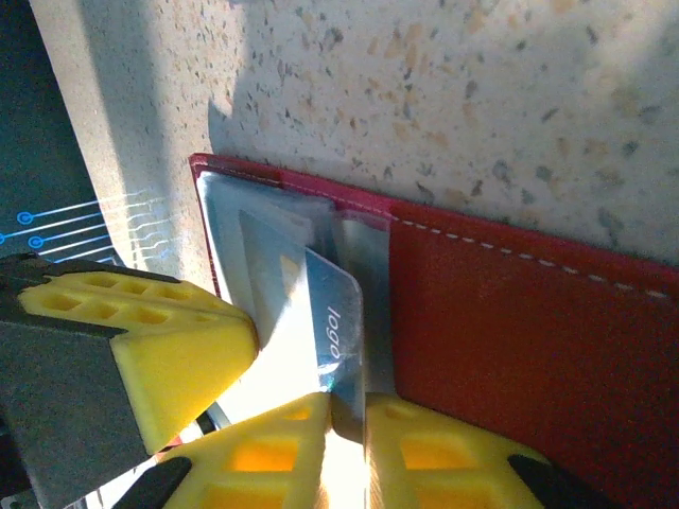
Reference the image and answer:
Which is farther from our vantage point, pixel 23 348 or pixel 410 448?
pixel 23 348

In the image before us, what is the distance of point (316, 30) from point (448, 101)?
0.03 meters

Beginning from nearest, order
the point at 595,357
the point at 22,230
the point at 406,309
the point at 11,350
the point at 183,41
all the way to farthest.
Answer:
the point at 595,357 < the point at 406,309 < the point at 11,350 < the point at 183,41 < the point at 22,230

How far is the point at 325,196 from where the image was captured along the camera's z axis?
9.0cm

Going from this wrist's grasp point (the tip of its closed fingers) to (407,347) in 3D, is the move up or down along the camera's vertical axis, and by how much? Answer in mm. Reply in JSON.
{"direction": "up", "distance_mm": 18}

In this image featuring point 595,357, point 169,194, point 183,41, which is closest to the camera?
point 595,357

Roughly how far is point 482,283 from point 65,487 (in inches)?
4.65

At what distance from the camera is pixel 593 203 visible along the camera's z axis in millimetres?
48

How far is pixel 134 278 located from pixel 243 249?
4.9 cm

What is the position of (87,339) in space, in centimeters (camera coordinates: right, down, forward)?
(-6.1, 2.0, 9.9)

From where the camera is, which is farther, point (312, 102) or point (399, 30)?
point (312, 102)

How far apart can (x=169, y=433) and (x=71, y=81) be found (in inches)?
15.67

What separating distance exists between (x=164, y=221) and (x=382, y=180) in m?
0.20

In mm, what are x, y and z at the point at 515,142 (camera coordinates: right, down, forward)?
(23, -15, 54)

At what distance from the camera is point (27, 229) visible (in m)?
0.58

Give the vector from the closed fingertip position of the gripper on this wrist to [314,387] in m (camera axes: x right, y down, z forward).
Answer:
(-0.008, -0.003, 0.010)

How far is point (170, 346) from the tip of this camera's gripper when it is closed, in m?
0.05

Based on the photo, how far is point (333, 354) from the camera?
8.9 centimetres

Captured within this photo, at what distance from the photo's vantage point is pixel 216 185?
4.81 inches

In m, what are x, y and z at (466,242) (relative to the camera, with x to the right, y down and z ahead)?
(0.019, -0.002, 0.062)

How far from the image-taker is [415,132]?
0.07 meters

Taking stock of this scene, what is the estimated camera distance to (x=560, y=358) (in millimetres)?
56

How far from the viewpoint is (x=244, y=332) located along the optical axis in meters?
0.12

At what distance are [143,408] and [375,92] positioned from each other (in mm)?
94

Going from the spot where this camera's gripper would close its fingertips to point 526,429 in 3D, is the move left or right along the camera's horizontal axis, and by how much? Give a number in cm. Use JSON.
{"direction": "right", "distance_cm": 2.8}

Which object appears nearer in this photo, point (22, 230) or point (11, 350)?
point (11, 350)

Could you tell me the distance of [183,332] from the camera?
0.11 meters
